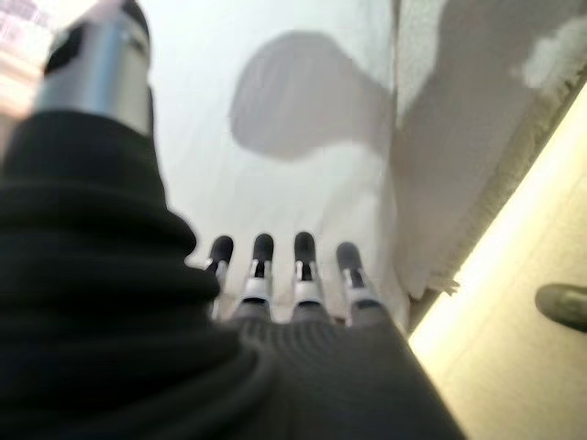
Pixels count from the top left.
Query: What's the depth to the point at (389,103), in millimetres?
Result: 295 millimetres
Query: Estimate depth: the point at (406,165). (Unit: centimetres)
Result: 31 centimetres
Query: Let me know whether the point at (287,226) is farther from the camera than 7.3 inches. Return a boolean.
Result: True
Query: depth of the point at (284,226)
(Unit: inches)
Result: 13 inches
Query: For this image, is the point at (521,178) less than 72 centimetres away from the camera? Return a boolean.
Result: True
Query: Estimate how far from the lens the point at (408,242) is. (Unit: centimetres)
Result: 33 centimetres
